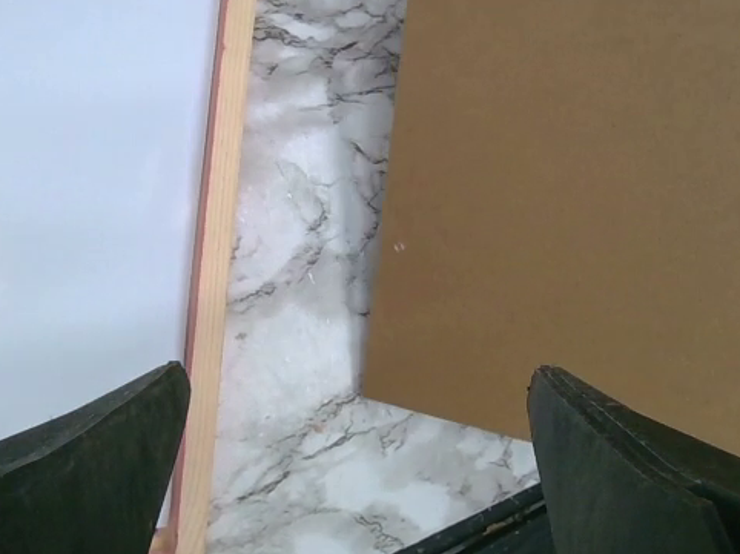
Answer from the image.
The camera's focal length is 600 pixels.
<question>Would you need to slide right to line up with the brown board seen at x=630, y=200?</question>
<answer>yes</answer>
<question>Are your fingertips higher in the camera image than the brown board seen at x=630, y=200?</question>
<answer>No.</answer>
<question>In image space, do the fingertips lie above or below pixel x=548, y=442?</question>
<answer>The fingertips appear above pixel x=548, y=442 in the photo.</answer>
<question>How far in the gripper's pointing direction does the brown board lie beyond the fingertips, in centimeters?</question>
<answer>Around 12.0 cm forward.</answer>
